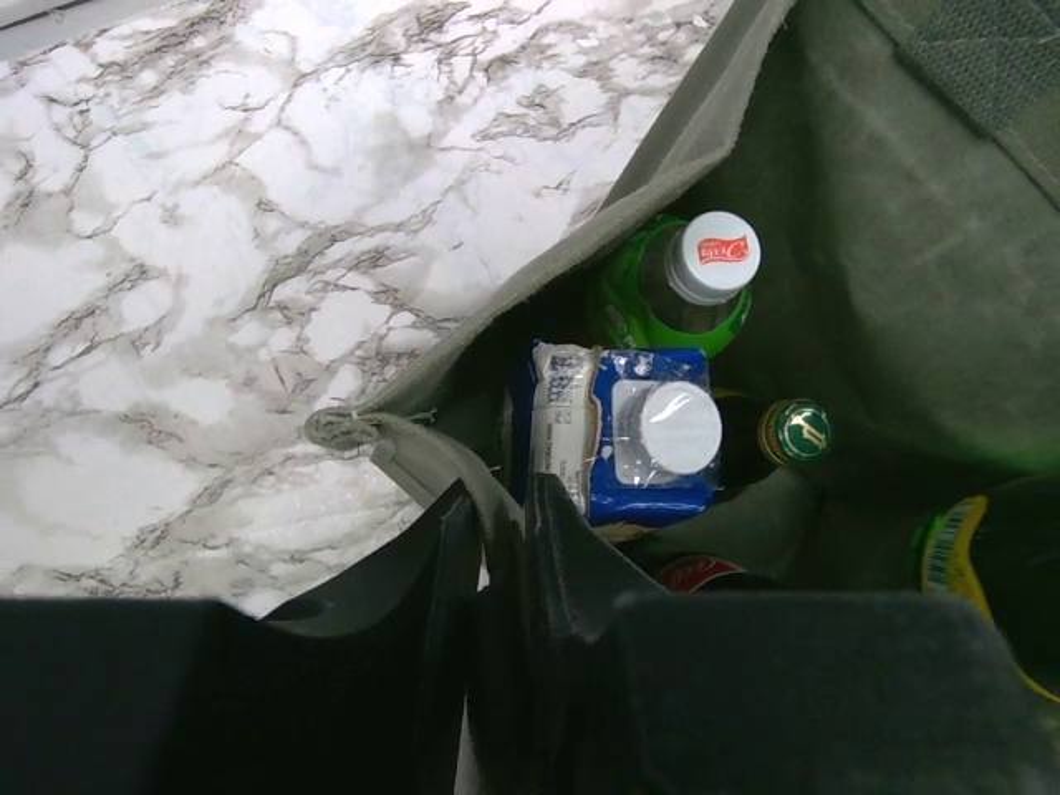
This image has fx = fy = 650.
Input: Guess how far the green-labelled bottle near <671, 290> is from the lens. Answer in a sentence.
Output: The distance between the camera and the green-labelled bottle near <671, 290> comes out to 24.5 centimetres.
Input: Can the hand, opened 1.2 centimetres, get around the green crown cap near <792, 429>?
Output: No.
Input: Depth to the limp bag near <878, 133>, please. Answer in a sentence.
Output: The range from the camera to the limp bag near <878, 133> is 20.5 centimetres.
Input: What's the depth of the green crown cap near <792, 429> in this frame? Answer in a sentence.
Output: The distance between the camera and the green crown cap near <792, 429> comes out to 25.7 centimetres.
